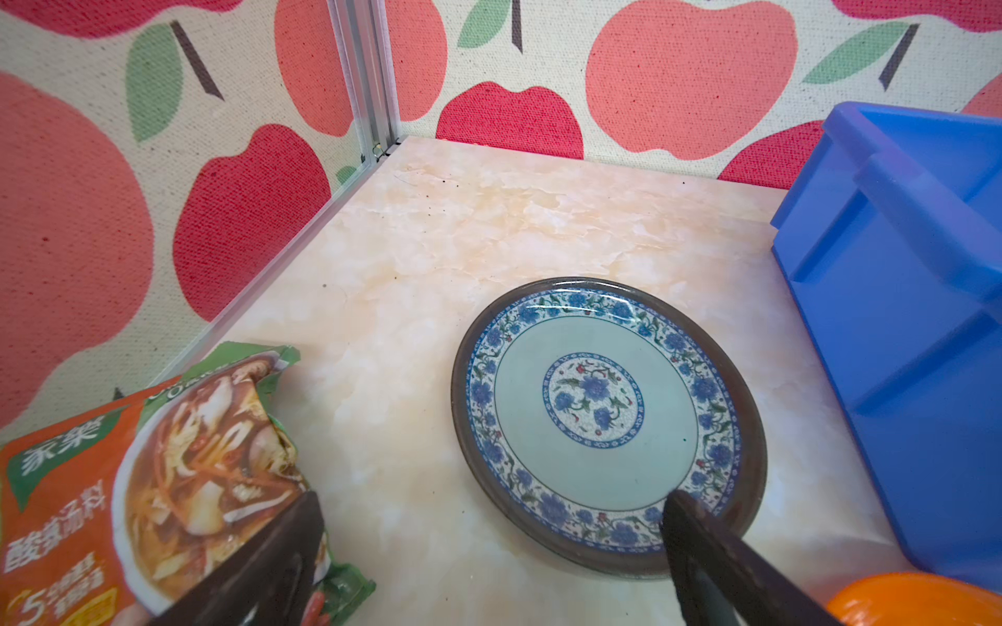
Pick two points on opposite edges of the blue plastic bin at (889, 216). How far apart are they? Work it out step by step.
Actual size ≈ 22.5 cm
Edges: (887, 107), (887, 513)
Size in pixels = 513 - 107 = 406 px
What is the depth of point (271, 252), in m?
0.324
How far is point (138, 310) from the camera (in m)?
0.227
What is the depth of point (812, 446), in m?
0.177
